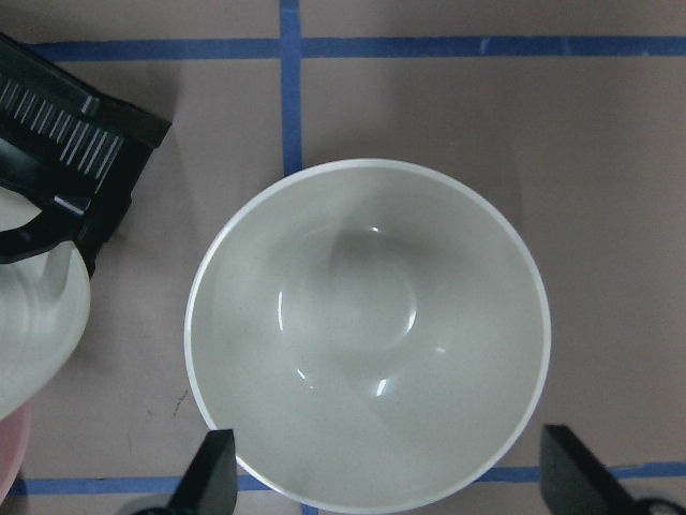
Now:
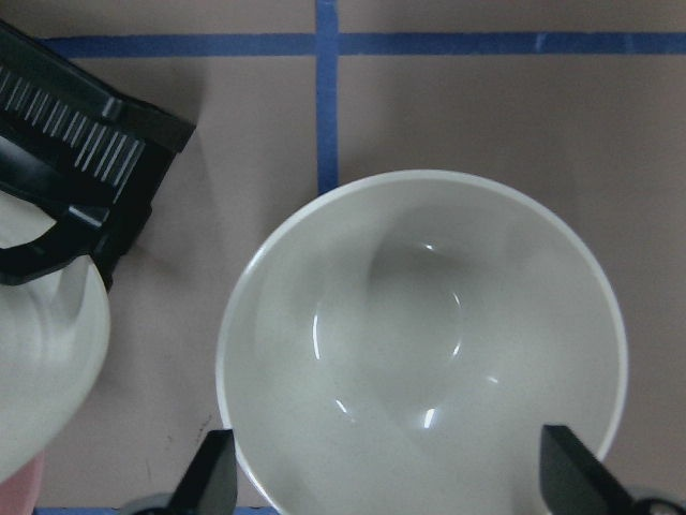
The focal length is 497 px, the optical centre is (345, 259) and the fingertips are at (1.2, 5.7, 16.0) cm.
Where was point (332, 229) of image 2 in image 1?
[292, 213]
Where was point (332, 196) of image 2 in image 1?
[288, 182]
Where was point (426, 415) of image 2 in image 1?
[382, 385]
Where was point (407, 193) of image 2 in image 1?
[357, 180]
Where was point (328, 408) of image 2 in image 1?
[293, 379]
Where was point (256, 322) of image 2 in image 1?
[223, 299]
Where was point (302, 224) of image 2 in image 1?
[261, 207]
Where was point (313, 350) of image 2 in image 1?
[279, 326]
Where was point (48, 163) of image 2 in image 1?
[36, 158]
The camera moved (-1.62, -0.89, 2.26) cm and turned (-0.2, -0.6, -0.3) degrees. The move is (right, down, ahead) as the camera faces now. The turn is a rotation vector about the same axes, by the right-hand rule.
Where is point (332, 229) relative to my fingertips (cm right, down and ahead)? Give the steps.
In image 1: (292, 213)
Lens distortion: small
With the camera's turn undone = (292, 213) rotated by (0.2, 0.6, 0.3) degrees = (297, 211)
Disparity in x = 297 − 332 = -35 px
Pixels from centre = 297 − 345 = -48 px
Depth = (focal length × move right − pixels from centre × move ahead) / disparity = (497 × (-1.62) − (-48) × 2.26) / (-35) = (-805.14 − (-108.48)) / (-35) = -696.66 / (-35) = 19.9 cm
Right of the camera = (x − centre x) × depth / focal length = (332 − 345) × 19.9 / 497 = -0.5 cm
Down from the camera = (y − centre y) × depth / focal length = (229 − 259) × 19.9 / 497 = -1.2 cm
Offset = (right, down, depth) − fingertips = (-0.5, -1.2, 19.9) − (1.2, 5.7, 16.0) = (-1.7, -6.9, 3.9) cm
If I closed now, would that point be between the fingertips? no
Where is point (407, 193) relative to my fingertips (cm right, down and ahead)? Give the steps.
In image 1: (357, 180)
Lens distortion: small
With the camera's turn undone = (357, 180) rotated by (0.2, 0.6, 0.3) degrees = (363, 178)
Disparity in x = 363 − 407 = -44 px
Pixels from centre = 363 − 345 = 18 px
Depth = (focal length × move right − pixels from centre × move ahead) / disparity = (497 × (-1.62) − 18 × 2.26) / (-44) = (-805.14 − 40.68) / (-44) = -845.82 / (-44) = 19.2 cm
Right of the camera = (x − centre x) × depth / focal length = (407 − 345) × 19.2 / 497 = 2.4 cm
Down from the camera = (y − centre y) × depth / focal length = (193 − 259) × 19.2 / 497 = -2.5 cm
Offset = (right, down, depth) − fingertips = (2.4, -2.5, 19.2) − (1.2, 5.7, 16.0) = (1.2, -8.2, 3.2) cm
If I closed now, would that point be between the fingertips? no
